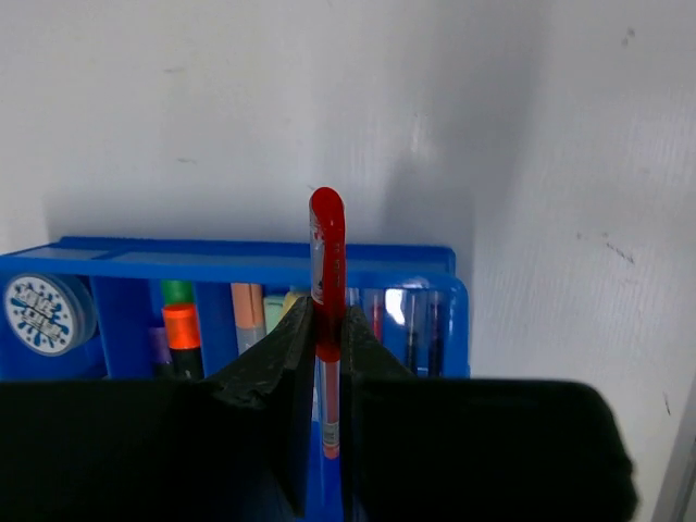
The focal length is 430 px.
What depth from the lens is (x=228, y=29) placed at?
29.1cm

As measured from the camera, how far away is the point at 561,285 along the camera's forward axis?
28.9 centimetres

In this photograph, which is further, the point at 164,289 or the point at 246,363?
the point at 164,289

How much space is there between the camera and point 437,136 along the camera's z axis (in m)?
0.280

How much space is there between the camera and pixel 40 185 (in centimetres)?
36.2

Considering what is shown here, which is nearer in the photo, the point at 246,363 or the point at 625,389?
the point at 246,363

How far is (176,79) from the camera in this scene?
30.9 cm

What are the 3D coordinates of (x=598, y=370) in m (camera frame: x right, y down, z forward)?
(0.177, 0.074, 0.299)

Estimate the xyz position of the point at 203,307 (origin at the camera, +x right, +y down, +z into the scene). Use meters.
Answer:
(-0.099, 0.029, 0.293)

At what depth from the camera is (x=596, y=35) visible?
0.806 feet

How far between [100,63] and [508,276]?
339 mm

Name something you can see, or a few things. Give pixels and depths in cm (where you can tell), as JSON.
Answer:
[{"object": "tray", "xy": [250, 261]}, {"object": "red pen", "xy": [325, 234], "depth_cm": 11.8}]

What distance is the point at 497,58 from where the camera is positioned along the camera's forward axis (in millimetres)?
260

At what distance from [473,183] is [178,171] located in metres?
0.220

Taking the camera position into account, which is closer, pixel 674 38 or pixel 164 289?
pixel 674 38

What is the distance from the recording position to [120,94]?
32.2cm

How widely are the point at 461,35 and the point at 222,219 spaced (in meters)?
0.210

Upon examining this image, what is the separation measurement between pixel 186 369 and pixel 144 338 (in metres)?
0.050
